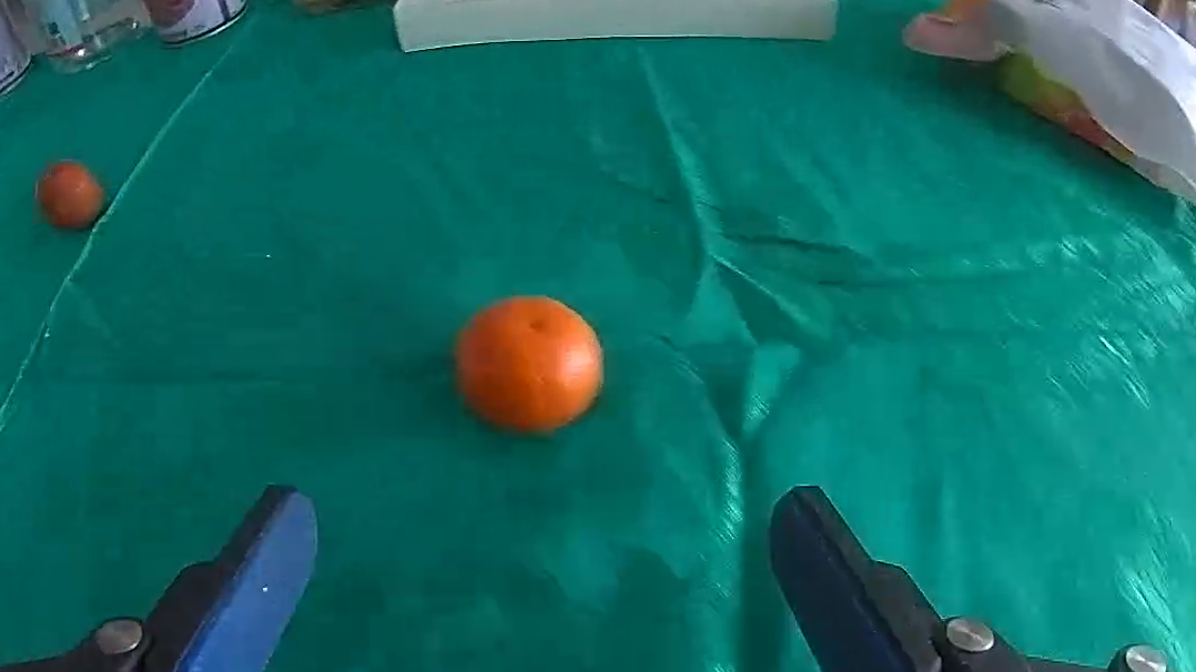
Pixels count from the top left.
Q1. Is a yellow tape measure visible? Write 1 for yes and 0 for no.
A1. 0

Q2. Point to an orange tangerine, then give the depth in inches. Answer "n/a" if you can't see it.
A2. 529,364, 6.0 inches

